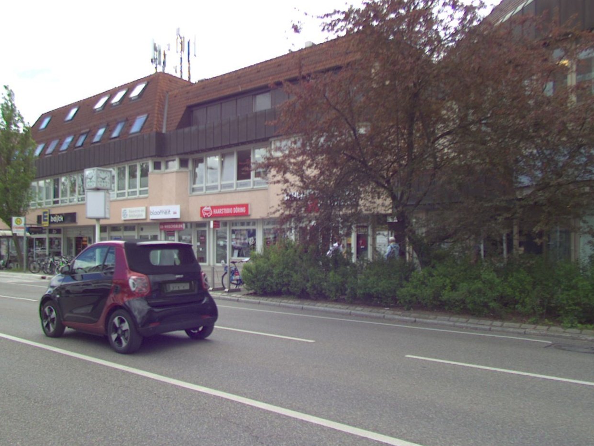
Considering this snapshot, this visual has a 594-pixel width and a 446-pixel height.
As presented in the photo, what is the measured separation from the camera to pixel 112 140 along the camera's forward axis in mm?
32141

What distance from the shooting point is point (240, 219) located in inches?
1058

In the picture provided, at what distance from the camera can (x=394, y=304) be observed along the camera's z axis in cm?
1186

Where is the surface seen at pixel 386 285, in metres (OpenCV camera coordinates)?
(2.06, 1.42, 11.61)

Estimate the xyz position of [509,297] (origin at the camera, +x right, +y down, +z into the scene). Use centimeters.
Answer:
(434, 151, 1058)

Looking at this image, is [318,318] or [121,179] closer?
[318,318]

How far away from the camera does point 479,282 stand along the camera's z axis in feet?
35.7

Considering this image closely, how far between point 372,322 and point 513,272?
11.3ft

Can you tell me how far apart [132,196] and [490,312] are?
83.3ft

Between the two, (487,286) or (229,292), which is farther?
(487,286)

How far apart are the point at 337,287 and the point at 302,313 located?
173 centimetres

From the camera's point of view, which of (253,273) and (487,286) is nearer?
(253,273)

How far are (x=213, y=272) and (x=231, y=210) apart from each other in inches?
840

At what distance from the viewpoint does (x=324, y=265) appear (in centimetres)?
1529

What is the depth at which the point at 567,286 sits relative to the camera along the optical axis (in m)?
9.99

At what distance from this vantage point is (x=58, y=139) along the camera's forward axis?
37.9 m

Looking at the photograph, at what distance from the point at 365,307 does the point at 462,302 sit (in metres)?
2.21

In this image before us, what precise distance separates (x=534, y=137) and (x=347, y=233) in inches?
193

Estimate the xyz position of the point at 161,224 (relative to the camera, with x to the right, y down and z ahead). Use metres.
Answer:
(-8.73, 0.08, 30.10)

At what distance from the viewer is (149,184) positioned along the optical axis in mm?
29642

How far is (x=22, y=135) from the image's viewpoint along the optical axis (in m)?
30.6

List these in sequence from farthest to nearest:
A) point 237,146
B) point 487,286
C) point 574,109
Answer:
point 237,146 > point 487,286 > point 574,109

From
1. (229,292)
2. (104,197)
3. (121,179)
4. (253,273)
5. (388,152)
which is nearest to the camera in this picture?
(229,292)
